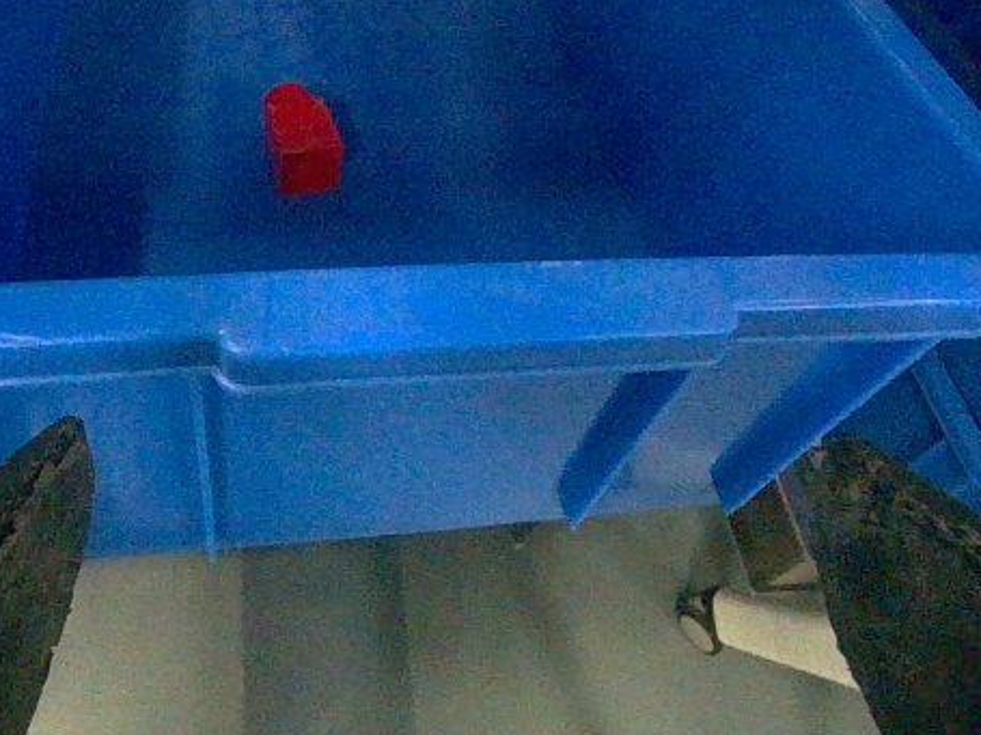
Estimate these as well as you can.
Work out how far left or right the red block at column 300, row 128 is from the claw.
(A) right: 5 cm
(B) left: 5 cm
=> B
Quick one: depth of the red block at column 300, row 128?
(A) 91 cm
(B) 43 cm
(C) 20 cm
=> B
